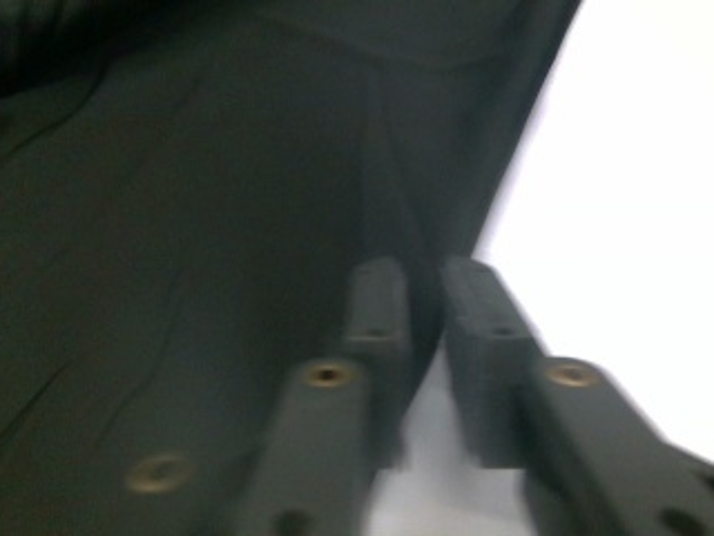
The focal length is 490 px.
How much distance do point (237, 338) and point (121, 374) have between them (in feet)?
0.10

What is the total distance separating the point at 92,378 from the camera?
12.5 centimetres

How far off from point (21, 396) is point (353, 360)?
0.10m

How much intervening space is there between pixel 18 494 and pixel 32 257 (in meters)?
0.07

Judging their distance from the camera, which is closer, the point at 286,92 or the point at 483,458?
the point at 483,458

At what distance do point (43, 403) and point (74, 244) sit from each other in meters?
0.05

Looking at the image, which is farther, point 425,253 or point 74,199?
point 74,199

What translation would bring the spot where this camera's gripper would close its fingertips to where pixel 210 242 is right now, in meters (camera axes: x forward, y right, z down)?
(0.032, -0.056, -0.014)

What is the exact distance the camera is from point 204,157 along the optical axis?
163 millimetres

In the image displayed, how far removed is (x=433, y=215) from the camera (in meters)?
0.13

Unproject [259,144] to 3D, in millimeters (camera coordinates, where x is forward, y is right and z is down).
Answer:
(163, -32, -41)

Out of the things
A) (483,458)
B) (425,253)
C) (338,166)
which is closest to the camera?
(483,458)

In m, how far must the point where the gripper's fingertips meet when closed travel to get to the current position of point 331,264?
0.03

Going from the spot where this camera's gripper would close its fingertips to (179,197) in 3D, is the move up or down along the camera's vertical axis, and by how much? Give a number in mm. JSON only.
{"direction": "up", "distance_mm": 29}

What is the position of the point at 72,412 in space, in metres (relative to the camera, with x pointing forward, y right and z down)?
(0.121, -0.070, 0.035)

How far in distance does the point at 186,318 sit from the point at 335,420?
8.1cm

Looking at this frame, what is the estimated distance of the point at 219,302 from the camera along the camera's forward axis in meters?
0.13

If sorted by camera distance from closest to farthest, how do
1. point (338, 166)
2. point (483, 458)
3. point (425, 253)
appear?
point (483, 458) < point (425, 253) < point (338, 166)

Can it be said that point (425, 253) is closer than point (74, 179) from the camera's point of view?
Yes

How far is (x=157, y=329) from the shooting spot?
0.424 ft

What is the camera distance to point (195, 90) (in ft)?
0.57

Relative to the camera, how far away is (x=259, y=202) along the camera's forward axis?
150 mm

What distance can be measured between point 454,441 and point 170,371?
0.07 metres

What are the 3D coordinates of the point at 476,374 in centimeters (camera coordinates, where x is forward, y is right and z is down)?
(7.5, 1.9, 1.7)

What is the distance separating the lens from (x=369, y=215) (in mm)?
136

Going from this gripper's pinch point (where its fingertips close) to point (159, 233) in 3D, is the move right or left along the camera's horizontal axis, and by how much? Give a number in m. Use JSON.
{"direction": "left", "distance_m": 0.072}

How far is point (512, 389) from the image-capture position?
7.2 centimetres
